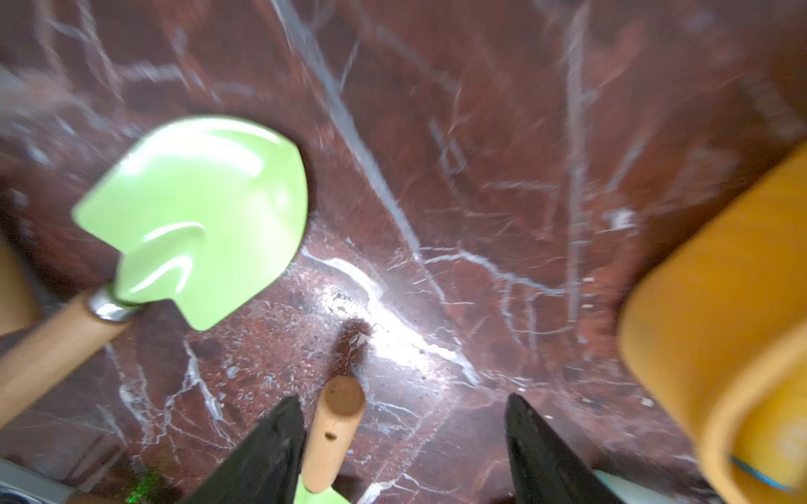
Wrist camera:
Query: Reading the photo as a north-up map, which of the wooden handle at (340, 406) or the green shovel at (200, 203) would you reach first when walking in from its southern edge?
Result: the wooden handle
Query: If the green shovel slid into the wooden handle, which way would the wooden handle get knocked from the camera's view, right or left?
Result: right
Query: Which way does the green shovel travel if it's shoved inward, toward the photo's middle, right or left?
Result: right
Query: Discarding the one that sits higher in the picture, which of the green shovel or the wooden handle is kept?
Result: the wooden handle
